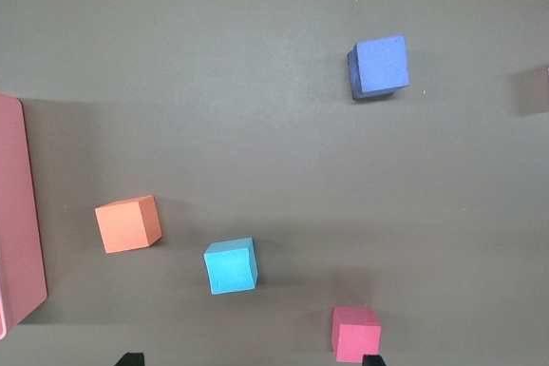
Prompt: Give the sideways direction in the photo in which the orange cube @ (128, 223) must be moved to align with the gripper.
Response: Right

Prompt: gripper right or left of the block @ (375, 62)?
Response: Left

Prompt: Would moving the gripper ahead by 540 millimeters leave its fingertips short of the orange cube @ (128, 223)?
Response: No

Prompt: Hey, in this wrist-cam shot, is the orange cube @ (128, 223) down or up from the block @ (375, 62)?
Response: Down

